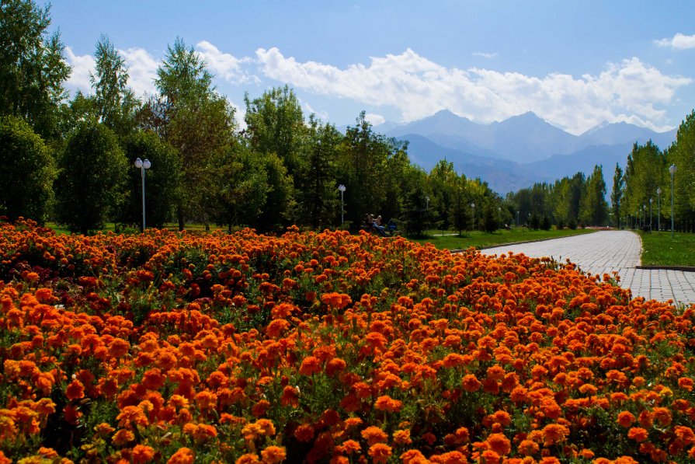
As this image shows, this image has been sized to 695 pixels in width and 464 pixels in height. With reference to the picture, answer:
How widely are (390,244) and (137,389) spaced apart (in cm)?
619

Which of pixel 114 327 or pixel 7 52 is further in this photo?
pixel 7 52

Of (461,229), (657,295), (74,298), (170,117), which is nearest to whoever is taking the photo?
(74,298)

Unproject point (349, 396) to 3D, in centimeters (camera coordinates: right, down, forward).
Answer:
(1, 78, 254)

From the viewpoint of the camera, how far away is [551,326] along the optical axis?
15.1ft

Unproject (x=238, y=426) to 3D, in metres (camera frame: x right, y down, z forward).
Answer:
(-0.49, 0.87, 2.38)

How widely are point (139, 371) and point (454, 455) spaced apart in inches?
74.1

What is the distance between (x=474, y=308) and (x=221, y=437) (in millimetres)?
3487

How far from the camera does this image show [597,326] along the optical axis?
175 inches

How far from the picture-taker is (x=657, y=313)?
5.16 metres

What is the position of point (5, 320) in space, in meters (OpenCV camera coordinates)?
(-2.17, 0.56, 3.40)

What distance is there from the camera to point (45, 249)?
8.02 meters

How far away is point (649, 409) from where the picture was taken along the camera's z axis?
2.72 metres

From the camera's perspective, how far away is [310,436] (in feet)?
7.76

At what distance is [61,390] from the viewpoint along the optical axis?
288cm

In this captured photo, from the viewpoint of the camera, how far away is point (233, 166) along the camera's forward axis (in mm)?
28703

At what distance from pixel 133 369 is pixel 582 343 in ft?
9.61

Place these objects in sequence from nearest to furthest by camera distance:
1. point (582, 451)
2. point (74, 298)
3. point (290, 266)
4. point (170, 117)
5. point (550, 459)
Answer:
point (550, 459)
point (582, 451)
point (74, 298)
point (290, 266)
point (170, 117)

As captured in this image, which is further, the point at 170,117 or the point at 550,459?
the point at 170,117

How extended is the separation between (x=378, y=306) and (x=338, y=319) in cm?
223

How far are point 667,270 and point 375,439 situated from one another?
14628 mm

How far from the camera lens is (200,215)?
33125 mm

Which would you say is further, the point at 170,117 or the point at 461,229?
the point at 461,229
